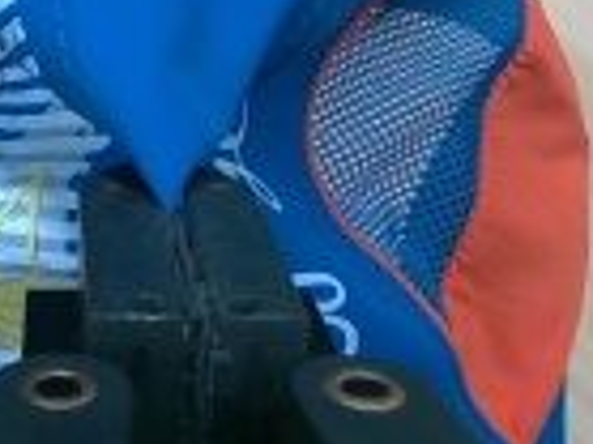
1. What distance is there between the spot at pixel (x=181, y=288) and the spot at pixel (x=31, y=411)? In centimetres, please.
2.3 cm
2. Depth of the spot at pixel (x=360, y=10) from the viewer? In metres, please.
0.135 m
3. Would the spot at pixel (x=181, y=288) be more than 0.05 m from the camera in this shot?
Yes
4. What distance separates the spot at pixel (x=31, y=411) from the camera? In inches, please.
2.6 in
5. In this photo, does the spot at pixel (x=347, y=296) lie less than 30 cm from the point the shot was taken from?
Yes
